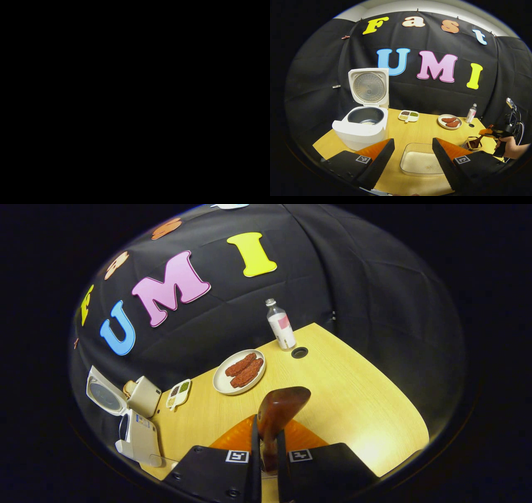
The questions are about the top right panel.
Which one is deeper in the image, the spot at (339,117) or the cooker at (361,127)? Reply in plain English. The spot at (339,117), by depth.
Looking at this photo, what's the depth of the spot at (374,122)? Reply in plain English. About 51 cm.
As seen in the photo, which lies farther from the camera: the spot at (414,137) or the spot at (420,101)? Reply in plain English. The spot at (420,101) is the more distant one.
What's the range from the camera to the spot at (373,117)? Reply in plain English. It's about 51 cm away.
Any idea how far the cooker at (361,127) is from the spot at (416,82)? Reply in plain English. Close to 56 cm.
